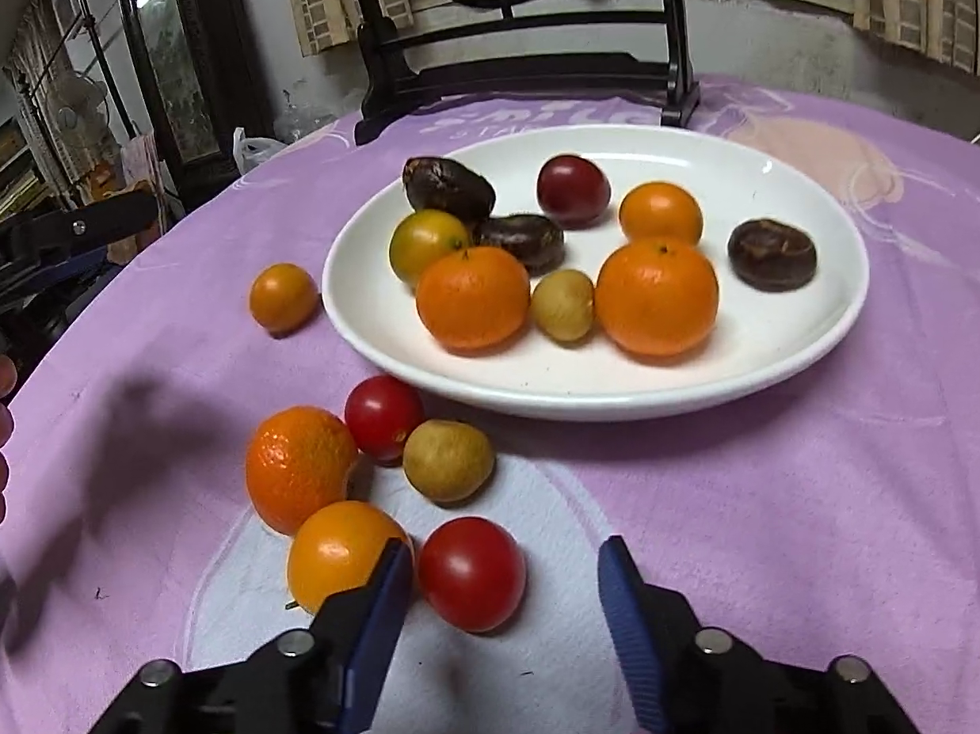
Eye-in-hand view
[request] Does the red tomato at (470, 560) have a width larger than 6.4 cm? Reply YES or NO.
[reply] NO
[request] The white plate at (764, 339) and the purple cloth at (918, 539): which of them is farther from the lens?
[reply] white plate
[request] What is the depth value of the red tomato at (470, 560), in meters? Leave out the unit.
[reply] 0.120
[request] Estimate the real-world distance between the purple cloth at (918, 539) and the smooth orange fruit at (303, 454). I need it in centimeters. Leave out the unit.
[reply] 20.0
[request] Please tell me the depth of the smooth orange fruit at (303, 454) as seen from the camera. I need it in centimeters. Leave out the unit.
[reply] 14.1
